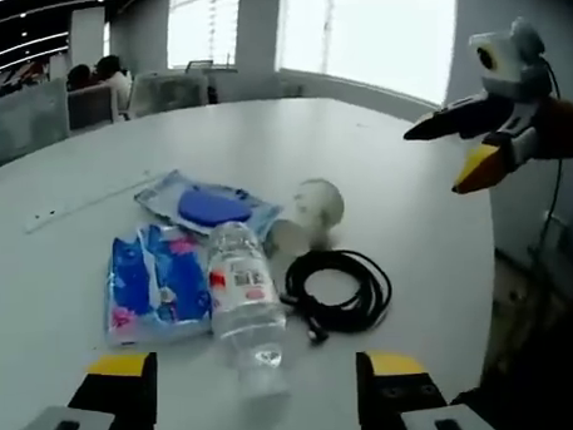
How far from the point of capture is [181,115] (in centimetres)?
89.9

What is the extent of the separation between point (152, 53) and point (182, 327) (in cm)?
518.2

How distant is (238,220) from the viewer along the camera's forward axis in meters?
0.36

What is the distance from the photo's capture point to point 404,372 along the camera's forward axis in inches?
3.09

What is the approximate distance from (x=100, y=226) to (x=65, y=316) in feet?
0.55

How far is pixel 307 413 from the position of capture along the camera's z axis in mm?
164

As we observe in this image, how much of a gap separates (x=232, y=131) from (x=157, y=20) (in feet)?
15.00

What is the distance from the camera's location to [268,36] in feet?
7.87

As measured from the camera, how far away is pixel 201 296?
0.760 ft

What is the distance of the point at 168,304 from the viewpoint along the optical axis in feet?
0.69

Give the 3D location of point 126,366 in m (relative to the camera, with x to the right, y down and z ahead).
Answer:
(-0.061, 0.057, 0.075)

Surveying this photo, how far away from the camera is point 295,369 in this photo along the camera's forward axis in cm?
19.8

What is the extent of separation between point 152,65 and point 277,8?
115.63 inches

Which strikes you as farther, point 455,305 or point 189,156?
point 189,156

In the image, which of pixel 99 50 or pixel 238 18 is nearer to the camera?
pixel 238 18

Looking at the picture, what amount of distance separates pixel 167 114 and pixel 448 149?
1134mm

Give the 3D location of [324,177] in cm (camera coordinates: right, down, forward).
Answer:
(7.3, -7.3, 51.0)

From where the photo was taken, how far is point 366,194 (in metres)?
0.47

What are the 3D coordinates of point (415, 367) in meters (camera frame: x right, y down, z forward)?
(0.051, 0.057, 0.081)

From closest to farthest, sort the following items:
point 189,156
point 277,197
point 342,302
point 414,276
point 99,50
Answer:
point 342,302 < point 414,276 < point 277,197 < point 189,156 < point 99,50

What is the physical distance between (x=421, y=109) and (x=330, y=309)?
209.4 centimetres

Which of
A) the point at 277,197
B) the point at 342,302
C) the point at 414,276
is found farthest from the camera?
the point at 277,197

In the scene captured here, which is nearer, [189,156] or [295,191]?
[295,191]
